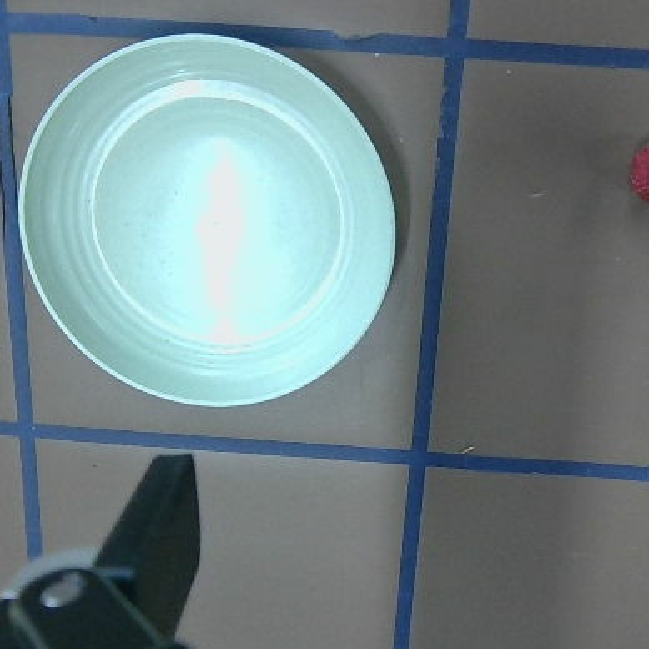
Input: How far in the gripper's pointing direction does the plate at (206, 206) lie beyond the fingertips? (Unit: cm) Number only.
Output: 26.6
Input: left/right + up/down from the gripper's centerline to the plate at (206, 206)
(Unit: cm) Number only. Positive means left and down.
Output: [10.7, -2.3]
